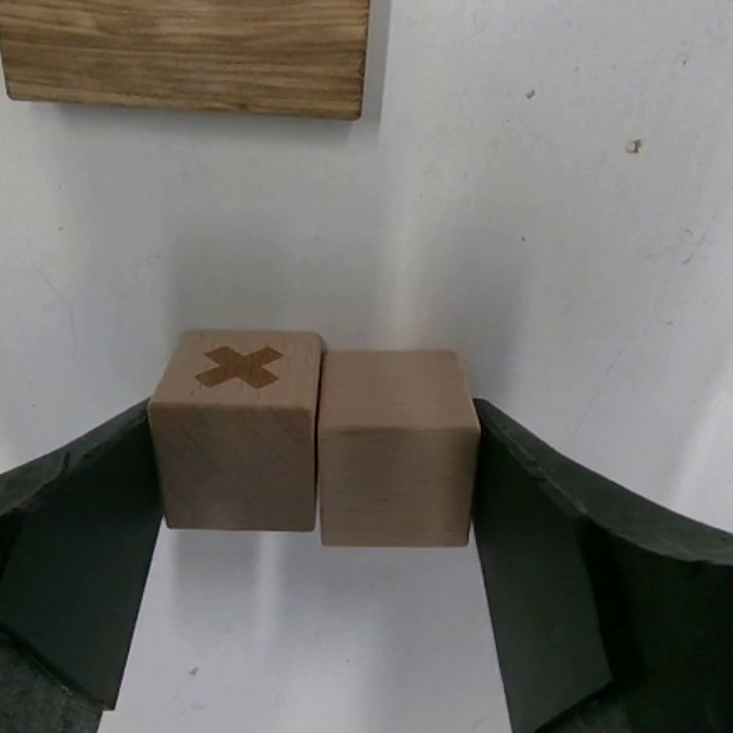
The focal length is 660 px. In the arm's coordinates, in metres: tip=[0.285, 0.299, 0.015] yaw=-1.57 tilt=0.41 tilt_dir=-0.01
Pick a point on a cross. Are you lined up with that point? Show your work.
Cross: at (247, 367)
Where the gripper would land: (317, 411)
Gap right in the picture ≈ -0.012 m
Gap up in the picture ≈ 0.019 m
Picture right, in the arm's axes = (cos(yaw), sin(yaw)) = (cos(-1.57), sin(-1.57)) = (0.001, -1.000)
Picture up, in the arm's axes = (-sin(yaw), cos(yaw)) = (1.000, 0.001)
Move = gap right × picture right + gap up × picture up = -0.012 × (0.001, -1.000) + 0.019 × (1.000, 0.001) = (0.019, 0.012) m
Goal = tip + move = (0.285, 0.299) + (0.019, 0.012) = (0.304, 0.311) m
Distance to move = √(0.019² + 0.012²) = 0.022 m
Lined up (within 0.02 m)? 0.022 ≥ 0.02, so no
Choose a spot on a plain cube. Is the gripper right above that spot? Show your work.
Plain cube: at (400, 432)
Where the gripper would land: (317, 411)
Gap right in the picture ≈ 0.017 m
Gap up in the picture ≈ 0.013 m (as if seen from straight overhead; perspective puts the point's pixel below the landing spot)
Picture right, in the arm's axes = (cos(yaw), sin(yaw)) = (cos(-1.57), sin(-1.57)) = (0.001, -1.000)
Picture up, in the arm's axes = (-sin(yaw), cos(yaw)) = (1.000, 0.001)
Move = gap right × picture right + gap up × picture up = 0.017 × (0.001, -1.000) + 0.013 × (1.000, 0.001) = (0.013, -0.017) m
Goal = tip + move = (0.285, 0.299) + (0.013, -0.017) = (0.298, 0.282) m
Distance to move = √(0.013² + (-0.017)²) = 0.021 m
Lined up (within 0.02 m)? 0.021 ≥ 0.02, so no
